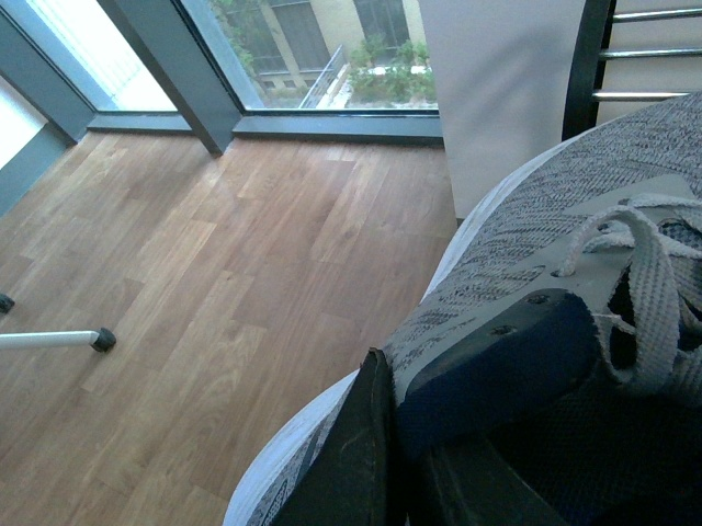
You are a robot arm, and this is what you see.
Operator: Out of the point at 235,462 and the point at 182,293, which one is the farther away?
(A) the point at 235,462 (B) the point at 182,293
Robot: B
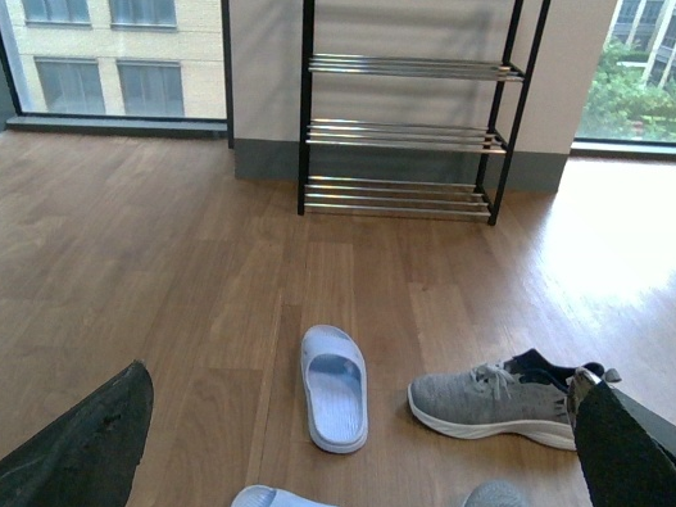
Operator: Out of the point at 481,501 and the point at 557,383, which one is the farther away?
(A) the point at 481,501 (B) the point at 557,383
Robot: B
